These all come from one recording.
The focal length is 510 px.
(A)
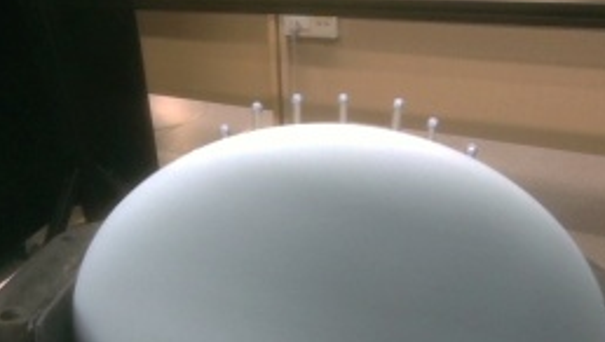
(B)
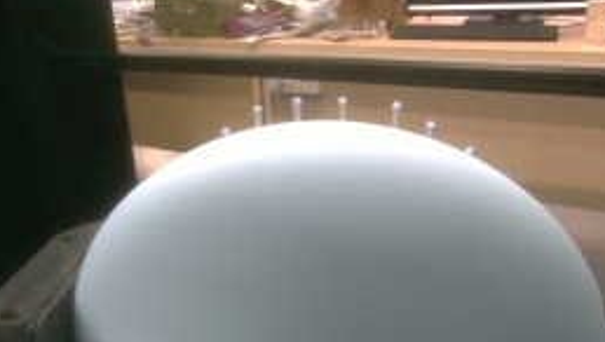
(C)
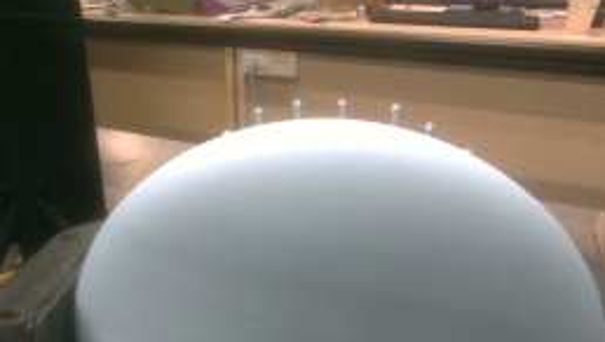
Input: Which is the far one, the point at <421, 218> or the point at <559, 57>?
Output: The point at <559, 57>
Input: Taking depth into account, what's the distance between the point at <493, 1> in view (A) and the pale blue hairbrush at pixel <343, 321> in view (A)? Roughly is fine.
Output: 98 centimeters
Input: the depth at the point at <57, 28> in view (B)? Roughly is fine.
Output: 128 centimeters
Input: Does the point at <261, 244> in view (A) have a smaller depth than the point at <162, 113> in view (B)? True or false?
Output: True
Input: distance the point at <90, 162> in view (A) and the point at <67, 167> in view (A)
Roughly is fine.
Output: 8 centimeters
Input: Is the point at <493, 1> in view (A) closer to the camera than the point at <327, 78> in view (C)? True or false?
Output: True
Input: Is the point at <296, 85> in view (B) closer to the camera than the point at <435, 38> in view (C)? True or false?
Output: False
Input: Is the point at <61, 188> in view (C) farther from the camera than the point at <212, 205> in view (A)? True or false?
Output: True
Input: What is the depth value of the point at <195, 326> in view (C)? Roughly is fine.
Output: 6 centimeters
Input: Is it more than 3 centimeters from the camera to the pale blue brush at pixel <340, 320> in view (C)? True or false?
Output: True
